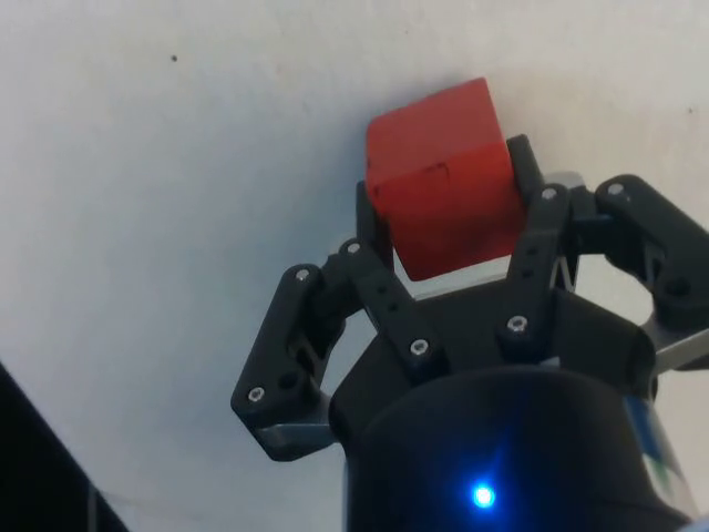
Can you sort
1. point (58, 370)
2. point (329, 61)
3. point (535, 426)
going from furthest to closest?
point (58, 370) > point (329, 61) > point (535, 426)

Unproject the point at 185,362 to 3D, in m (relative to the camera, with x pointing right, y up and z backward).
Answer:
(-0.101, -0.050, -0.400)

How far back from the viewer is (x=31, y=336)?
15.44 inches

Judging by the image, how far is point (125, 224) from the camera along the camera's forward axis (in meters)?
0.335

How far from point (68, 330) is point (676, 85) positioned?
0.332 metres

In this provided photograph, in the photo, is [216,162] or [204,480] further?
[204,480]

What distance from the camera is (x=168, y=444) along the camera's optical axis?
454 mm

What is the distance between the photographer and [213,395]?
1.371 feet

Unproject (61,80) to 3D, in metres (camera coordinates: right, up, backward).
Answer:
(-0.124, 0.083, -0.286)

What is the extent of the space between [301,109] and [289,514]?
329mm

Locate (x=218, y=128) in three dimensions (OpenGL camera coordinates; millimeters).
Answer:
(-61, 66, -297)

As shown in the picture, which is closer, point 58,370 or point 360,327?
point 360,327

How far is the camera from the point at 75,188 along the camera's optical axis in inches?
12.69

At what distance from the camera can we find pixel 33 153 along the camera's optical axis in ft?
1.021

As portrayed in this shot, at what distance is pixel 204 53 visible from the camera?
27.5 cm

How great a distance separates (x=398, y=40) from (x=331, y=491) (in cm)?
32.8

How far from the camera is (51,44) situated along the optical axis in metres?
0.276

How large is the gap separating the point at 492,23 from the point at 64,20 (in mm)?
168

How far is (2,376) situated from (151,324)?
0.381 ft

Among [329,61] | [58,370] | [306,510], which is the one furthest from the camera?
[306,510]

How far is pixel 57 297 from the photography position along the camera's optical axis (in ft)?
1.217

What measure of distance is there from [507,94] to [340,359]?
0.186m

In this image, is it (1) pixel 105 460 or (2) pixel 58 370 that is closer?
(2) pixel 58 370
